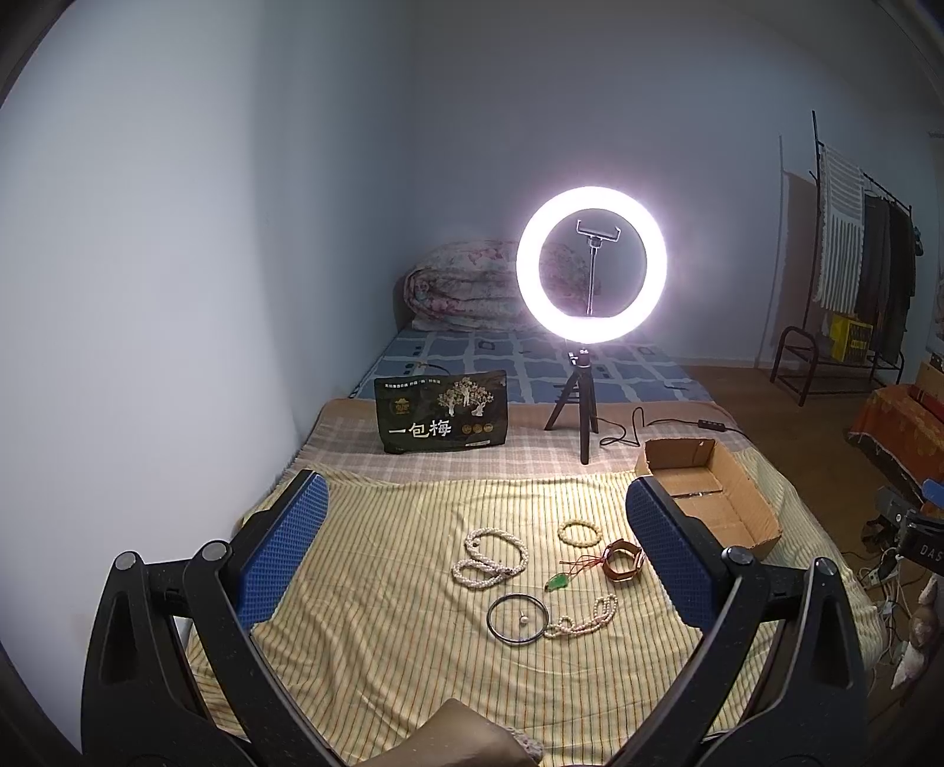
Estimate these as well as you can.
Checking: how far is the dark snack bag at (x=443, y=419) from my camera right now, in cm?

About 65.5 centimeters.

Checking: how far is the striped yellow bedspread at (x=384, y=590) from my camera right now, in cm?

About 38.4 centimeters.

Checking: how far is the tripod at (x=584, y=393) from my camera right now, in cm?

About 63.9 centimeters.

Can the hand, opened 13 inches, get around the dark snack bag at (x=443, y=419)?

yep

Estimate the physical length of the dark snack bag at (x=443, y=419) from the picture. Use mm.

It's 241 millimeters long.

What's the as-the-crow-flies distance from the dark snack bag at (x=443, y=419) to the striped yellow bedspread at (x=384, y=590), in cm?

About 33.3 centimeters.

